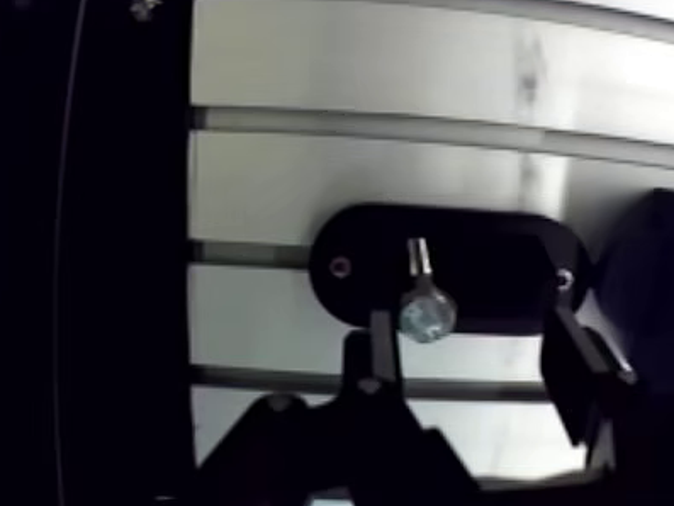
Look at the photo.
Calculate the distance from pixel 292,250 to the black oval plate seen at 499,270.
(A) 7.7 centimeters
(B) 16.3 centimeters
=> (A) 7.7 centimeters
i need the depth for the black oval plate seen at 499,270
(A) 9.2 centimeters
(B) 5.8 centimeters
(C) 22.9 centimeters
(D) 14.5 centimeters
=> (C) 22.9 centimeters
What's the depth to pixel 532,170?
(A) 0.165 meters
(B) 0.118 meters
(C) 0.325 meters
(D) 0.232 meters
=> (D) 0.232 meters
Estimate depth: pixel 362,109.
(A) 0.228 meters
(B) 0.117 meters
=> (A) 0.228 meters
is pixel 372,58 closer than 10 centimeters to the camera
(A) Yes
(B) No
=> (B) No
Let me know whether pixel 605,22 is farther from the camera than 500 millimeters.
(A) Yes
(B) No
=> (B) No
